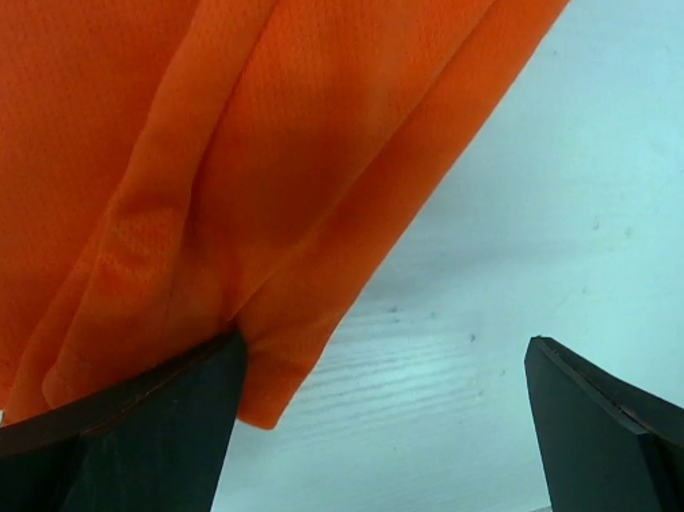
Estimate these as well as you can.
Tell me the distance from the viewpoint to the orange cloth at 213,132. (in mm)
The orange cloth at 213,132 sits about 121mm away.
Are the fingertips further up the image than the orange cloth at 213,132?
No.
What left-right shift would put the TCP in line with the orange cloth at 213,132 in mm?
Looks like 38mm left.
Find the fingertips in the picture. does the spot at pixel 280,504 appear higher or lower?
In the picture, the spot at pixel 280,504 appears lower than the fingertips.
